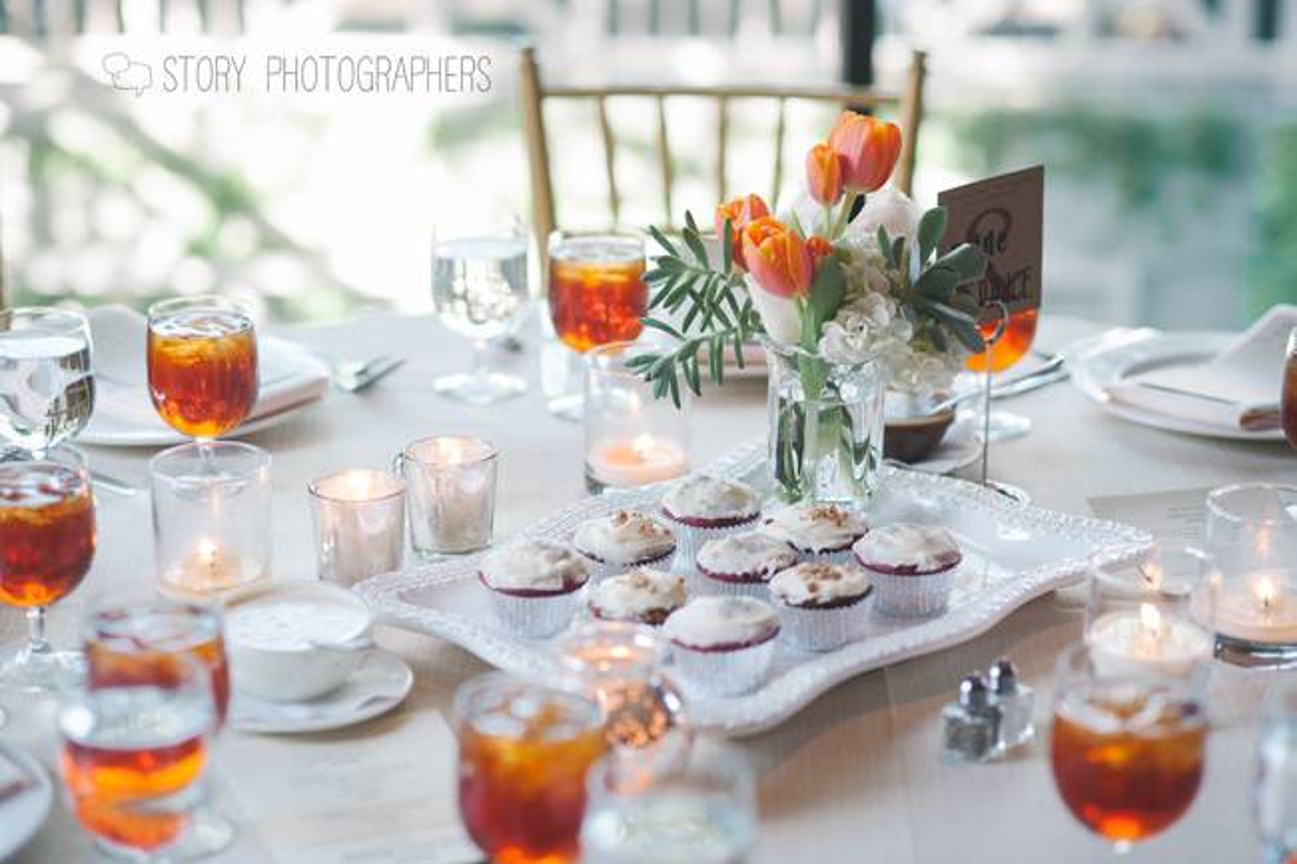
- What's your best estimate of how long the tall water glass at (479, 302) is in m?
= 0.14
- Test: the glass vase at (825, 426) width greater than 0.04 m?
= Yes
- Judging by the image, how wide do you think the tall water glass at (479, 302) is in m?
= 0.07
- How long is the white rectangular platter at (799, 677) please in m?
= 0.49
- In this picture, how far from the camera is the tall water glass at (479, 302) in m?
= 2.31
